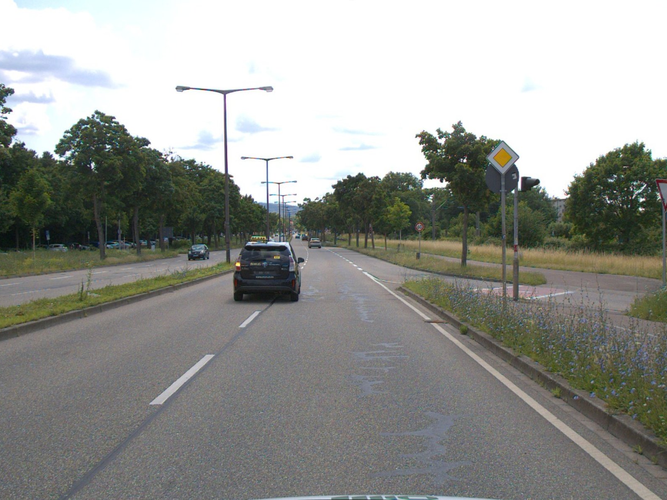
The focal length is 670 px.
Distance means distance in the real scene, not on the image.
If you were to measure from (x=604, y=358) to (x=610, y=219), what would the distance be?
212 ft

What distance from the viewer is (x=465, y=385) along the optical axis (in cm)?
759

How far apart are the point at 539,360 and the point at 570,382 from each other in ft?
4.29

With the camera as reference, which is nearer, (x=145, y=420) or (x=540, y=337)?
(x=145, y=420)

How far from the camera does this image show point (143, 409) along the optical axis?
6357 millimetres

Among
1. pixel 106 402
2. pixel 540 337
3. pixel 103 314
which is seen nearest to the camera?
pixel 106 402

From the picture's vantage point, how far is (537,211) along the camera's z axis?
76.2 metres

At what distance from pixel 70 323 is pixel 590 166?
6627cm

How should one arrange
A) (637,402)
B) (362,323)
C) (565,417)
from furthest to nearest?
(362,323)
(565,417)
(637,402)

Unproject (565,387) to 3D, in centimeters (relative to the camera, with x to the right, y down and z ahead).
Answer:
(245, 139, 706)

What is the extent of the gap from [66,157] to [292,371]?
177 ft

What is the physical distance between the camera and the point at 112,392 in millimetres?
7122

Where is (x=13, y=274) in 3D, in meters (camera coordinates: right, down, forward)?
(-17.86, 1.32, 38.02)

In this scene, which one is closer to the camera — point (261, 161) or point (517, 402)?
point (517, 402)

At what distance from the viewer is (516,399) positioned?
22.5ft

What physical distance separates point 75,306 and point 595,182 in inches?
2423

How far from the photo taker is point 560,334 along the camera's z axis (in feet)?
27.1

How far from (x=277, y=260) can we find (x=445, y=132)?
84.6ft

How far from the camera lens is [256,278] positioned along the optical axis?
55.3ft

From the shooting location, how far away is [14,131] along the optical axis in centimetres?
3291

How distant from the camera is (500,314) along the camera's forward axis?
10.4 m

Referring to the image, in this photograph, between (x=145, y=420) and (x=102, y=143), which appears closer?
(x=145, y=420)

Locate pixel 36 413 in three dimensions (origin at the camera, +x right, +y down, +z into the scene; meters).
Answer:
(-2.72, 1.42, 6.24)
